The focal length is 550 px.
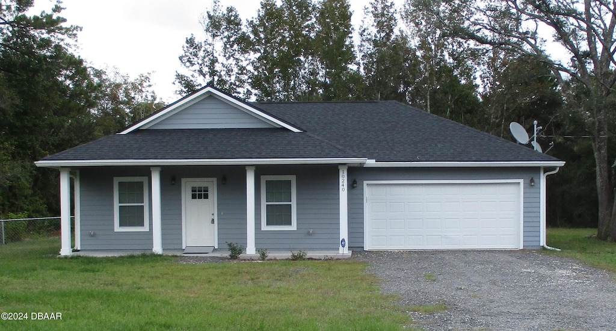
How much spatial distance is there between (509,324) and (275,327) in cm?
288

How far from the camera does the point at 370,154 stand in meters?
14.9

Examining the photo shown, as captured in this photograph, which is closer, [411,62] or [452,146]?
[452,146]

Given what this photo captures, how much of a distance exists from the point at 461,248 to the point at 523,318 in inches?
314

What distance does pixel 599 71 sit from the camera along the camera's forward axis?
64.9ft

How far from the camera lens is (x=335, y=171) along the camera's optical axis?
47.4ft

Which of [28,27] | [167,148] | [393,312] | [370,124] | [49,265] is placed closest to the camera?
[393,312]

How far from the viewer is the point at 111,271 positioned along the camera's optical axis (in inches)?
429

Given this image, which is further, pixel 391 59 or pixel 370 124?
pixel 391 59

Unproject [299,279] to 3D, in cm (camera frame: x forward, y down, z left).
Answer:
(998, 205, 15)

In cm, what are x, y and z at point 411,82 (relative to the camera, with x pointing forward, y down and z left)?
(3391, -507, -635)

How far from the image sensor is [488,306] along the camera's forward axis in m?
7.78

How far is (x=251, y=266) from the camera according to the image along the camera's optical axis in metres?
11.7

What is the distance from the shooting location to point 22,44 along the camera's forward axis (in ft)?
68.3

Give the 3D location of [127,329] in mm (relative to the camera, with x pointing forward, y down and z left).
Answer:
(6230, 1845, 2034)

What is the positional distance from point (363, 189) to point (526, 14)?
1074 cm

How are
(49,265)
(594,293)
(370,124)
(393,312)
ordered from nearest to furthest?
(393,312) < (594,293) < (49,265) < (370,124)

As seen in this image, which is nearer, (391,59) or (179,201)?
(179,201)

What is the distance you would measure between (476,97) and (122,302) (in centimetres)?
2912

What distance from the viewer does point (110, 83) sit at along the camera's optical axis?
43469 mm

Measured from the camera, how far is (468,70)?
111 feet

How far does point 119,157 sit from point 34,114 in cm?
1347

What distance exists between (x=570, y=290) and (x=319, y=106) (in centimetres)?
1089
